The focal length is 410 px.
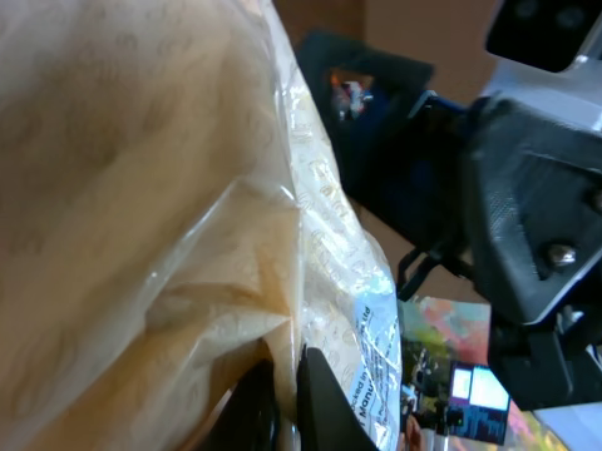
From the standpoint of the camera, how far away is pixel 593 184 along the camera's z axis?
117 millimetres

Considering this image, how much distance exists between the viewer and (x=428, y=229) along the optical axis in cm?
16.9

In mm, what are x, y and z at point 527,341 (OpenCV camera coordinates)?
(125, 64, 226)

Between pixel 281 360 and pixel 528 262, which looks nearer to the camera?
pixel 281 360

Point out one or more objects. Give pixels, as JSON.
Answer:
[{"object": "bag", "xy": [114, 213]}, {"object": "printed label", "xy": [379, 365]}]

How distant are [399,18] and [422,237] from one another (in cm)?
72.5

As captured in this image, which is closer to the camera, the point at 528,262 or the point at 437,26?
the point at 528,262

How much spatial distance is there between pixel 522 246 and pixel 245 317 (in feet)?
0.28

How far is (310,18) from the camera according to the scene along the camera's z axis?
0.59 m

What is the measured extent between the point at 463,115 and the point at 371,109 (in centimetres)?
3.9

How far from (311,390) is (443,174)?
0.13 m

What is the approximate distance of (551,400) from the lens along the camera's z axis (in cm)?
23.7

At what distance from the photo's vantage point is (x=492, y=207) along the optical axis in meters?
0.11

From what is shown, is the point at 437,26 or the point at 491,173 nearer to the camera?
the point at 491,173

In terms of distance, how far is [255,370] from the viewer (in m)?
0.08

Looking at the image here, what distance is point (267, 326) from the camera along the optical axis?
83 mm

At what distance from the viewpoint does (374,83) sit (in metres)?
0.17

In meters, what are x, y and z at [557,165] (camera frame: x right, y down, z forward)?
(0.069, -0.016, 0.110)
